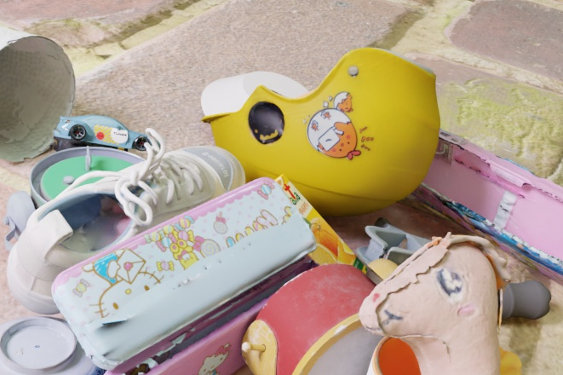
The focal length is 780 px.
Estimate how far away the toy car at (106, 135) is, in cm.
77.0
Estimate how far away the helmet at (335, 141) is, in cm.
78.4
